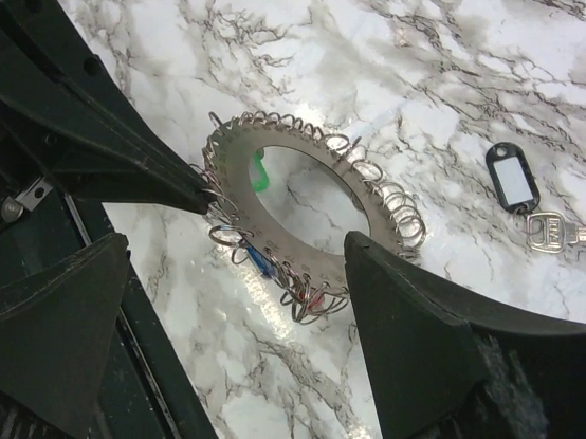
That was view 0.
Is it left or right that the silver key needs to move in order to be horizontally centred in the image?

left

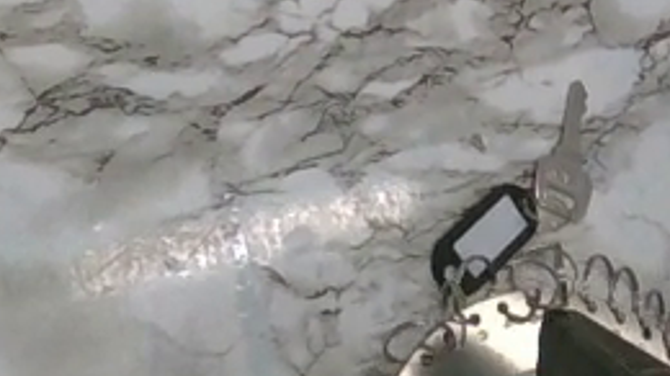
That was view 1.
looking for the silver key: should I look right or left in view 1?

right

